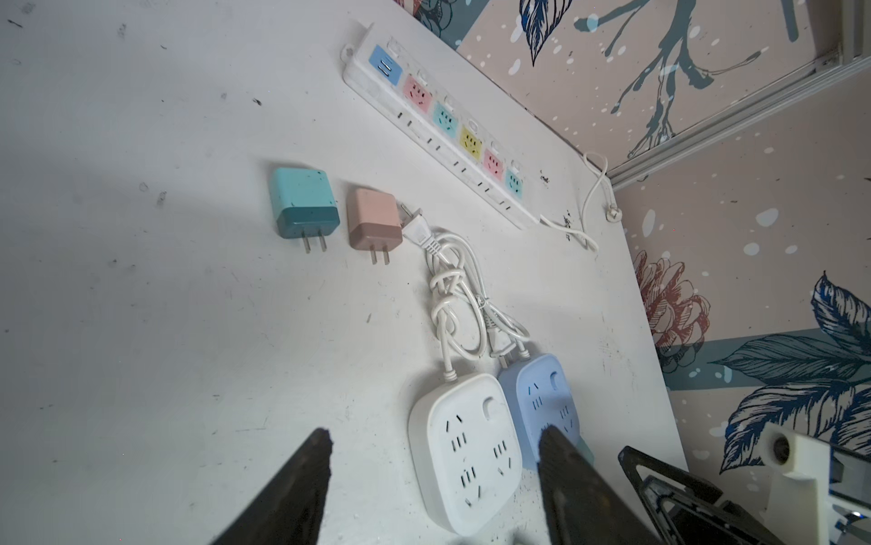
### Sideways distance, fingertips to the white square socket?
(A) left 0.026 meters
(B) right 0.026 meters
B

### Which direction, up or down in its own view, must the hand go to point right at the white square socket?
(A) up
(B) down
B

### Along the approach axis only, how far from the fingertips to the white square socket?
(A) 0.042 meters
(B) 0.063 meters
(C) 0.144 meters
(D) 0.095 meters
D

